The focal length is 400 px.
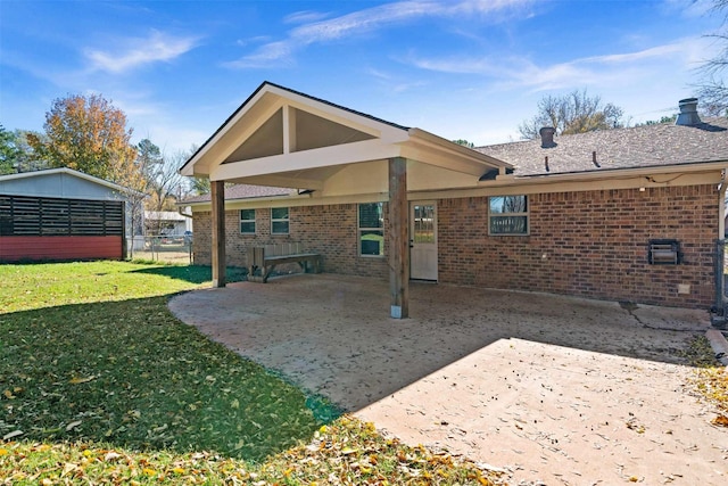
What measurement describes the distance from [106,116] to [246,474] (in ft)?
118

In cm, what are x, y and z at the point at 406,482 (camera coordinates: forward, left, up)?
(242, -26, -143)

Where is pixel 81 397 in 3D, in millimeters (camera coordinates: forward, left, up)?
(3598, 2520, -1379)

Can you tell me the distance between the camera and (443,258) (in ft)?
33.4

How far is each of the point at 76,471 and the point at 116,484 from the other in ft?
1.07

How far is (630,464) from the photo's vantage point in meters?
2.57

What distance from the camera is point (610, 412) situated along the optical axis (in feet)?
10.8

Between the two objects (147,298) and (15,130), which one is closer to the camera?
(147,298)

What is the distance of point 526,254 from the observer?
8.91 m

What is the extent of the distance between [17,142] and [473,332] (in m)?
45.7

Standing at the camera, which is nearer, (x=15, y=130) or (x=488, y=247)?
(x=488, y=247)

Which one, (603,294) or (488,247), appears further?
(488,247)

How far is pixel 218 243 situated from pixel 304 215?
363 centimetres

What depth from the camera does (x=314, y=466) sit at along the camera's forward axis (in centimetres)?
260

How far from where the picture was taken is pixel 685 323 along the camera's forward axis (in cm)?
631

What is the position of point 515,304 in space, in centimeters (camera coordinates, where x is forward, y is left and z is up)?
(776, -292, -118)

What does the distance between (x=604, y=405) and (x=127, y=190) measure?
19.5m

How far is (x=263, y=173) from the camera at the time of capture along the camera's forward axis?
8484 millimetres

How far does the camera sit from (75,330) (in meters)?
5.83

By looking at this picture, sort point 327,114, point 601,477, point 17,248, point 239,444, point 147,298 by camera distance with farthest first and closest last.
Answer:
point 17,248, point 147,298, point 327,114, point 239,444, point 601,477

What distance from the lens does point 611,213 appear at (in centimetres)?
784

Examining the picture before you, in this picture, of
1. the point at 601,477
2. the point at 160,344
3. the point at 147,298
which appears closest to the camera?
the point at 601,477

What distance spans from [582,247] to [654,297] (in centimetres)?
150
